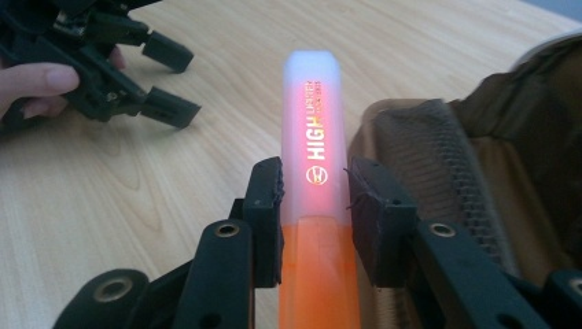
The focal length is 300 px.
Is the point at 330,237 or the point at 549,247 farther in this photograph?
the point at 549,247

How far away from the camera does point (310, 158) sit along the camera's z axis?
3.71 inches

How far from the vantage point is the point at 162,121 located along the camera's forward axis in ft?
0.753

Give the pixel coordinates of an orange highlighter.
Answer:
(313, 158)

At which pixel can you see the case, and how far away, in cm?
[467,165], 15.4 cm

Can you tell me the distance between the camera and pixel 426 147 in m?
0.169

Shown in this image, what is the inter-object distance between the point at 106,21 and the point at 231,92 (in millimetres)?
108

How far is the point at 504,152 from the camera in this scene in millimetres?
201

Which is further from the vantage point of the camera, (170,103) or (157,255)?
(170,103)

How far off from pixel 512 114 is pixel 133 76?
0.316m

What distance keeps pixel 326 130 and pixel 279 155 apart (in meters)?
0.135

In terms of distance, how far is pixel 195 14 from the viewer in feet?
1.197

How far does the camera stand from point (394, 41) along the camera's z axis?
0.327m

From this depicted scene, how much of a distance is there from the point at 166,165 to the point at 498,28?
0.392 m

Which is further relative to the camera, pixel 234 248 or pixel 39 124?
pixel 39 124

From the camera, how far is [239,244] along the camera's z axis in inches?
2.55

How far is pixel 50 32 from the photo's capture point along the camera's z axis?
7.01 inches

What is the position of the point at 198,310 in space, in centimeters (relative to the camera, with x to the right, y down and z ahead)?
(-1.5, 2.4, 4.9)

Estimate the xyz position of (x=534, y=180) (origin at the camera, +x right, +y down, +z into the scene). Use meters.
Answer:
(0.161, 0.011, 0.195)
